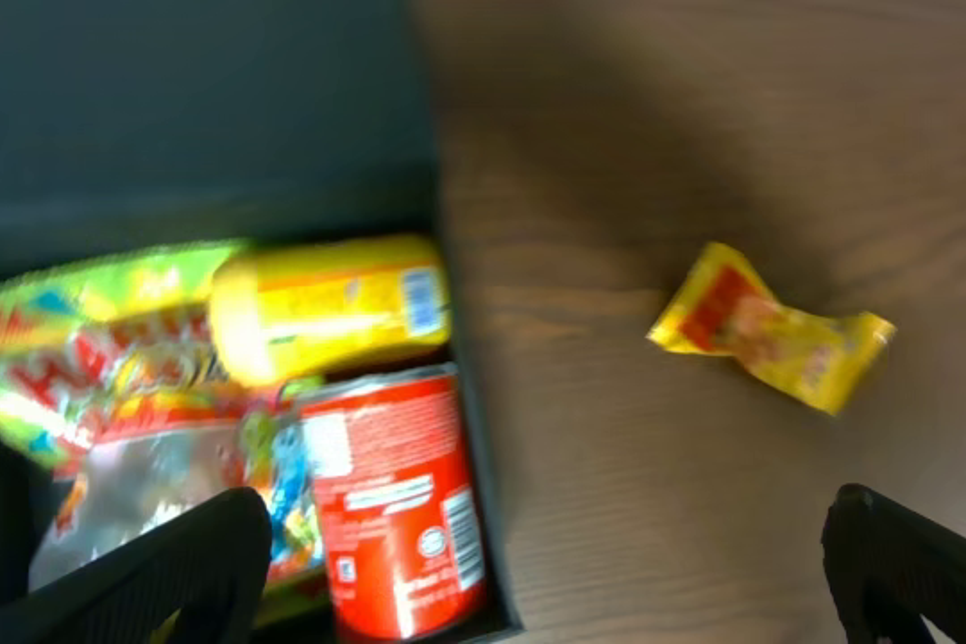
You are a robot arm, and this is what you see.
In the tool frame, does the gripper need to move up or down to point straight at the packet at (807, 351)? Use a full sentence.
In the gripper frame, the vertical direction toward the packet at (807, 351) is down.
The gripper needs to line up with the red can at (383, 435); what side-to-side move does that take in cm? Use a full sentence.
The side-to-side move that centers the gripper on the red can is 6.1 centimetres left.
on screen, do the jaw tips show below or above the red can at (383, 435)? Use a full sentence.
The jaw tips appear below the red can at (383, 435) in the shot.
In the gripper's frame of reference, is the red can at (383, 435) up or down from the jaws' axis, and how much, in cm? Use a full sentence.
The TCP, moving up or down in the gripper frame to center on the red can at (383, 435), needs to go 6.5 centimetres down.
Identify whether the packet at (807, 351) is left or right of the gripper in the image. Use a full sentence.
Horizontally, the packet at (807, 351) is offset from the gripper to the right.
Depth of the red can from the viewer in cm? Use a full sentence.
The distance between the lens and the red can is 22.7 centimetres.
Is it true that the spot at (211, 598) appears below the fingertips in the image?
Yes.
